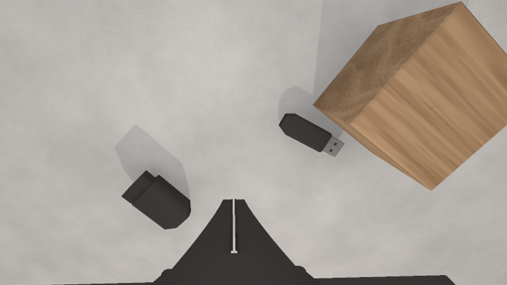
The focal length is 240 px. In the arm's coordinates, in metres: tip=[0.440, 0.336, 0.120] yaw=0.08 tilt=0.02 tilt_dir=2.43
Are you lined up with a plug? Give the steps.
Plug: pixel (158, 200)
Where the gripper would land: (234, 165)
Error right in the image: about -0.053 m
Error up in the image: about -0.020 m
Image right, in the arm's axes = (cos(yaw), sin(yaw)) = (cos(0.08), sin(0.08)) = (0.997, 0.080)
Image up, in the arm's axes = (-sin(yaw), cos(yaw)) = (-0.080, 0.997)
Move = error right * image right + error up * image up = -0.053 * (0.997, 0.080) + (-0.020) * (-0.080, 0.997) = (-0.051, -0.024) m
Target = tip + move = (0.440, 0.336) + (-0.051, -0.024) = (0.389, 0.312) m
Length of the move = sqrt((-0.051)^2 + (-0.024)^2) = 0.056 m
Lined up (within 0.02 m)? 0.056 >= 0.02, so no
